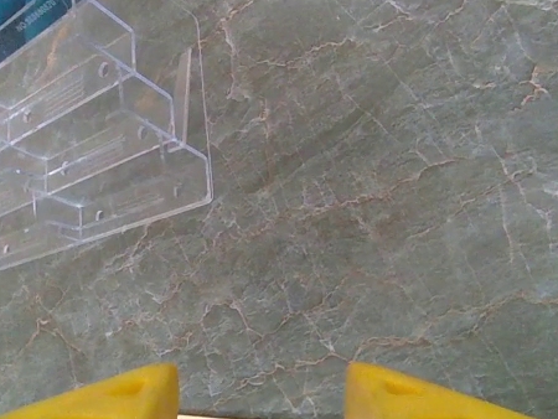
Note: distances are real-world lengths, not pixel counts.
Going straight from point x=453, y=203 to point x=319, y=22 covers 3.9 inches.
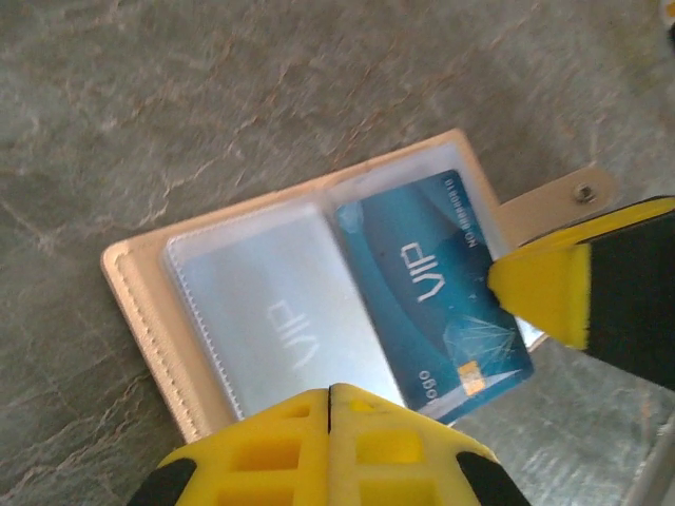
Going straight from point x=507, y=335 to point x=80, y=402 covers 5.6 inches.
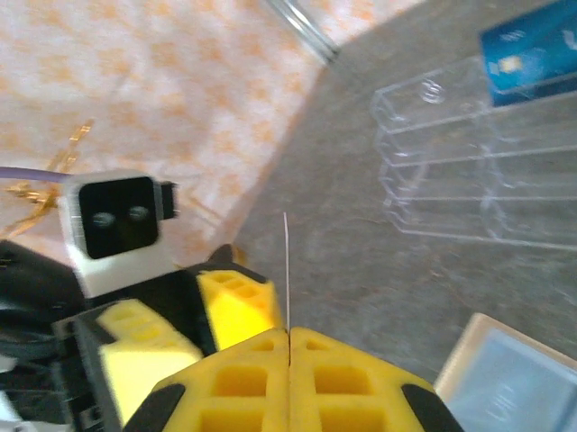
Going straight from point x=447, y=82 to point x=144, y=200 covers 10.0 inches.
